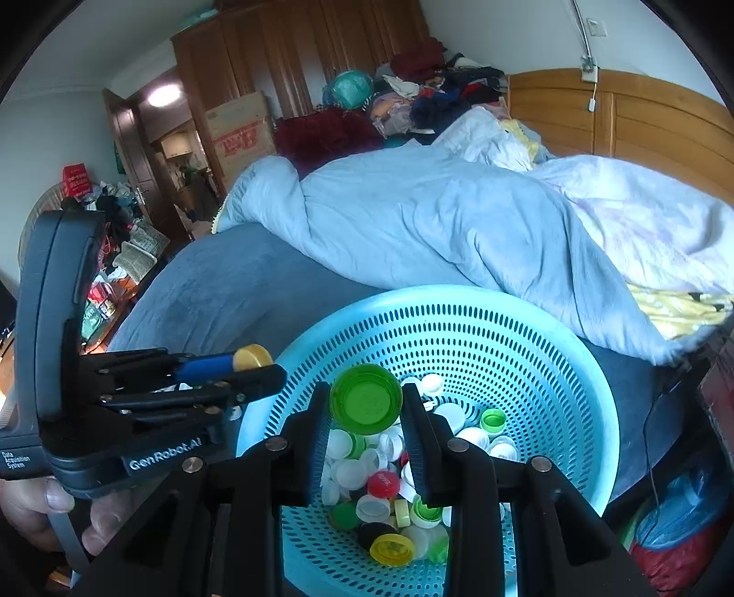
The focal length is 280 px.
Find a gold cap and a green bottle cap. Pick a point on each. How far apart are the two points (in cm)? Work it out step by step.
Gold cap: at (251, 357), depth ~ 16.8 cm
Green bottle cap: at (366, 398), depth ~ 11.3 cm
Gap in the image plane ~ 7.2 cm
Depth gap = 16.8 - 11.3 = 5.5 cm
Straight-line distance = sqrt(gap in the image plane**2 + depth gap**2) = sqrt(7.2**2 + 5.5**2) = 9.1 cm
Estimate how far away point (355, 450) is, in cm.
27.6
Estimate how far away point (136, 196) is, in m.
1.546
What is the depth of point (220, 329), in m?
0.599
